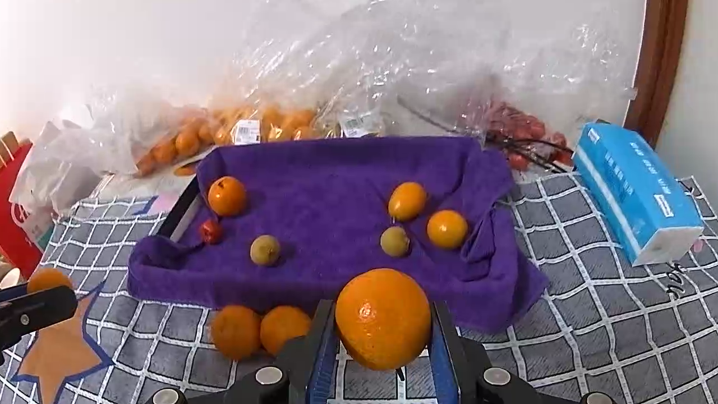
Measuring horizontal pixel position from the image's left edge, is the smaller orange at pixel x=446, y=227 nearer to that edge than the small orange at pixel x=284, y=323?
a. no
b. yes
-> a.
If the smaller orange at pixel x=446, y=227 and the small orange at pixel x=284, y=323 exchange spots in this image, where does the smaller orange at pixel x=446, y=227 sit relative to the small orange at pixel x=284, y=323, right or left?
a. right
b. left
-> b.
